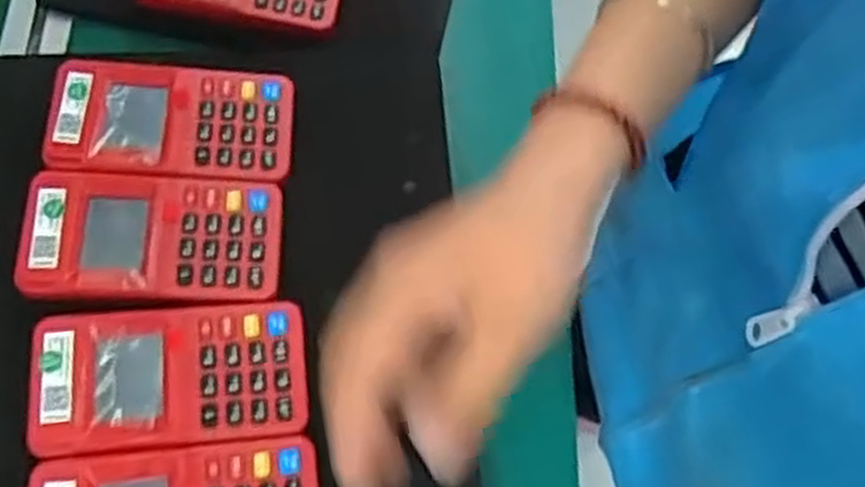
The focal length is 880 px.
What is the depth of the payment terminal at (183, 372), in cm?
40.3
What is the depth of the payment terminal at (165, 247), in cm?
43.0
